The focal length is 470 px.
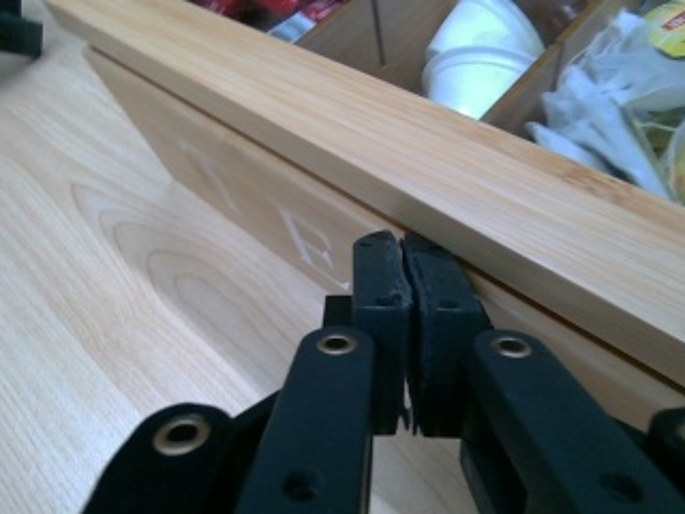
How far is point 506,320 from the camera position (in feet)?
0.286

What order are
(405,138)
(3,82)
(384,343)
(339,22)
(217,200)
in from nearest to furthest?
1. (384,343)
2. (405,138)
3. (339,22)
4. (217,200)
5. (3,82)

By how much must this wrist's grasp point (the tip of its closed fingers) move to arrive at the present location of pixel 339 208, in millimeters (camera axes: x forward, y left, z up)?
(-10, 13, 17)

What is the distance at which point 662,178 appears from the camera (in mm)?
102

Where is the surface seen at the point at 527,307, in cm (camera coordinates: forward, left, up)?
(7.9, -3.2, -0.9)

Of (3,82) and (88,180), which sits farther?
(3,82)

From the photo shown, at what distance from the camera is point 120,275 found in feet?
0.701

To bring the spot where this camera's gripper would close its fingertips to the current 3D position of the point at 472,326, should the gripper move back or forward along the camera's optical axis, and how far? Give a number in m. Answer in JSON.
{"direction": "back", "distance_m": 0.038}

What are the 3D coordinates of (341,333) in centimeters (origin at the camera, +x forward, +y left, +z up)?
(7.5, 0.0, -1.2)

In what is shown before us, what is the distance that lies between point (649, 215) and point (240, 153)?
0.105 metres

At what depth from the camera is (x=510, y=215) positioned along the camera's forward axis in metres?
0.087

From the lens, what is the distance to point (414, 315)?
80 mm

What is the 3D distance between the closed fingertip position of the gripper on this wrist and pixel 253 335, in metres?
0.090

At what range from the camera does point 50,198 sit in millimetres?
251

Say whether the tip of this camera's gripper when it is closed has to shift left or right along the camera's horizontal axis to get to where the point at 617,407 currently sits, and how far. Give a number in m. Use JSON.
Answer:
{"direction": "right", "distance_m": 0.037}

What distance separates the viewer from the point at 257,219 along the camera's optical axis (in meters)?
0.181

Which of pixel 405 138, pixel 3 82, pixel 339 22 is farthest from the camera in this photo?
pixel 3 82

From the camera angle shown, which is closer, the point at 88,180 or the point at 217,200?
the point at 217,200

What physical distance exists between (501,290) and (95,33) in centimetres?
15.1

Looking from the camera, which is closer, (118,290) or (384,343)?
(384,343)

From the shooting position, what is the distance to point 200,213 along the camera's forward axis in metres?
0.224

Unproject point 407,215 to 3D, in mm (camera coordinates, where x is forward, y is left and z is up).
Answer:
(85, -12, 8)

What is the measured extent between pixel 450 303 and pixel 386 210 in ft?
0.078

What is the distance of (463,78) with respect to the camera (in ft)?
0.533

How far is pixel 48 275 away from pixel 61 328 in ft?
0.109

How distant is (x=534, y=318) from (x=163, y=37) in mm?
127

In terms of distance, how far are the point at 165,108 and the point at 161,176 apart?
0.093m
